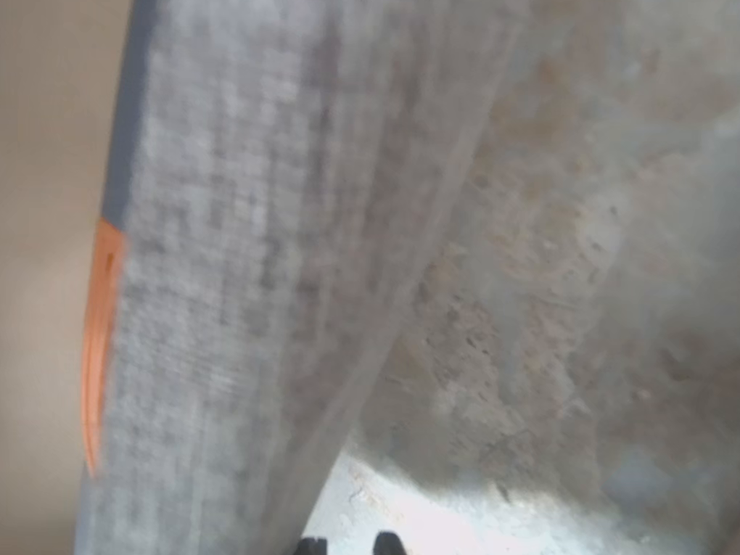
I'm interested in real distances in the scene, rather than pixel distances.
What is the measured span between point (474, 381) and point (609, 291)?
0.098ft

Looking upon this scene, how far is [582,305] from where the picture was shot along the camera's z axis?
8.7 cm

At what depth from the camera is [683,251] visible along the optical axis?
7.9cm

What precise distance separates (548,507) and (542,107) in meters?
0.07

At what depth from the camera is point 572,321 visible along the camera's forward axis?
3.47 inches

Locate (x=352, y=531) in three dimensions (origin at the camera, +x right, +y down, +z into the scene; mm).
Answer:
(-5, 60, 126)

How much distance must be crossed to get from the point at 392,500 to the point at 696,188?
0.09 m

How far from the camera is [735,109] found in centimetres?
7.1

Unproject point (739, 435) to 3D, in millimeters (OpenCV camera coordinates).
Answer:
(60, 24, 83)

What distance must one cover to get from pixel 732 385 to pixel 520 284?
35 mm

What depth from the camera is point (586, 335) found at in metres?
0.09

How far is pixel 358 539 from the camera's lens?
0.13 m

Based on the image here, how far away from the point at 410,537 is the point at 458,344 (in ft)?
0.17

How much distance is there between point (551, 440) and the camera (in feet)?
0.32

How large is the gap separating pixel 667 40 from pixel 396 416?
81 mm

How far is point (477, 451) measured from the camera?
4.09 inches

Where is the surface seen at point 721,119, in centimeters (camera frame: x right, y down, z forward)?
(5.0, -2.1, 7.2)

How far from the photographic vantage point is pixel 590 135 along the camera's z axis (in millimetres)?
79
